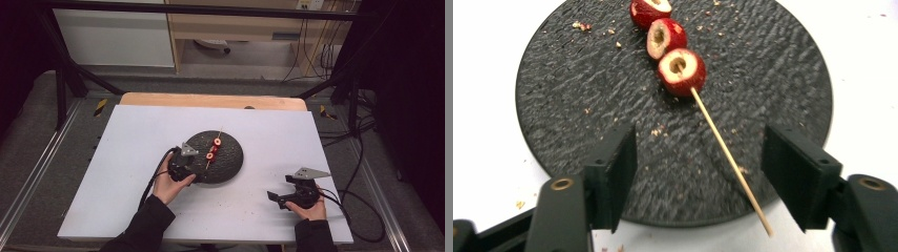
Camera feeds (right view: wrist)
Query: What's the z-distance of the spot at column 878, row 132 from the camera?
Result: ~16.5 centimeters
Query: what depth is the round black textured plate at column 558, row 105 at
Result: ~14.2 centimeters
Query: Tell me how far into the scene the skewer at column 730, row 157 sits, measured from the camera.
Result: ~12.8 centimeters
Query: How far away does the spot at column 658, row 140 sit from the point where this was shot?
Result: ~14.2 centimeters
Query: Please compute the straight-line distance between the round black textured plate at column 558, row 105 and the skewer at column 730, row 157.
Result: ~10.9 centimeters
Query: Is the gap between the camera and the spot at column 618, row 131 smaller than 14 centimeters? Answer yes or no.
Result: yes
